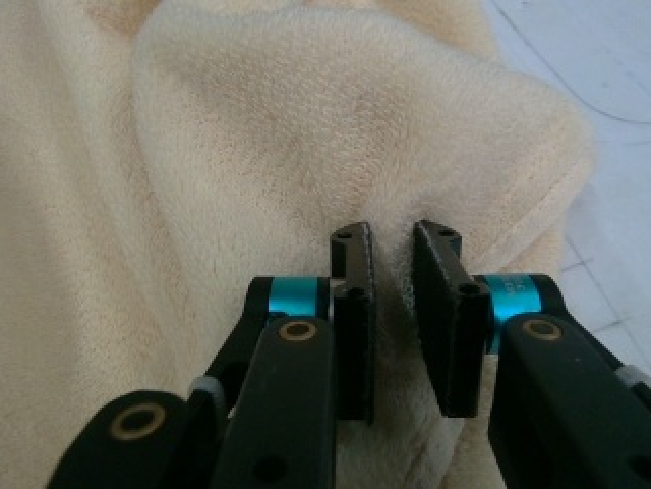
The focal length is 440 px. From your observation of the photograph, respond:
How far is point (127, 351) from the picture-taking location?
0.373ft

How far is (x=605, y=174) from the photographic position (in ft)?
0.46

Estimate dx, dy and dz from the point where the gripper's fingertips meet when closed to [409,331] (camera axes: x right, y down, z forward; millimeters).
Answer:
(5, 13, -13)

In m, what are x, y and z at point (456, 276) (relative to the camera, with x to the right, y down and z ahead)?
(0.024, 0.006, 0.081)

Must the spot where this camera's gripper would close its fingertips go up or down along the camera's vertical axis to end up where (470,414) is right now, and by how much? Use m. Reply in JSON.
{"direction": "down", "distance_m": 0.025}

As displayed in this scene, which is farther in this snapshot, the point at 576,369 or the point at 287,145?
the point at 287,145

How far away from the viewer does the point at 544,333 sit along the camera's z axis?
68mm

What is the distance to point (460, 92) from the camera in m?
0.12

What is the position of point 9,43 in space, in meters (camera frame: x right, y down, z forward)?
(-0.134, -0.085, 0.192)

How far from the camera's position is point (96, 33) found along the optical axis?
0.18m

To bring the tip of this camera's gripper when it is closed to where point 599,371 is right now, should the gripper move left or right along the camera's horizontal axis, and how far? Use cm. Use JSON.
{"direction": "right", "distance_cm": 2.2}

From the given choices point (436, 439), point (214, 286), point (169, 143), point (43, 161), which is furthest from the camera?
point (43, 161)

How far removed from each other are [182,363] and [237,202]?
45 millimetres

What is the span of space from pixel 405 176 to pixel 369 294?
0.174 ft

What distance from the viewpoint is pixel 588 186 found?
14.0cm

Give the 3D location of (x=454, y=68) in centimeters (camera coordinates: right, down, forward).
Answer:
(3.9, -5.2, 13.0)

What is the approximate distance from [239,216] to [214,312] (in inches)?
1.09

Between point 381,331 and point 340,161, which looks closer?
point 381,331

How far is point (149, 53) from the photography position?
146mm

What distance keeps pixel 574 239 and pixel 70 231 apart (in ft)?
0.52

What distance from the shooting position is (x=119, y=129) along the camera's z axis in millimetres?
160

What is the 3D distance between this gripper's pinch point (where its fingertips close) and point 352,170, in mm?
31

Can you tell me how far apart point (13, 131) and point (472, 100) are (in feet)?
0.55

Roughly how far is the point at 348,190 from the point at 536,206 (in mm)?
50

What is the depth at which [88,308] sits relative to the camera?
0.12m

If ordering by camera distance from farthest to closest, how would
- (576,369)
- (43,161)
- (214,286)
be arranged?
(43,161) → (214,286) → (576,369)
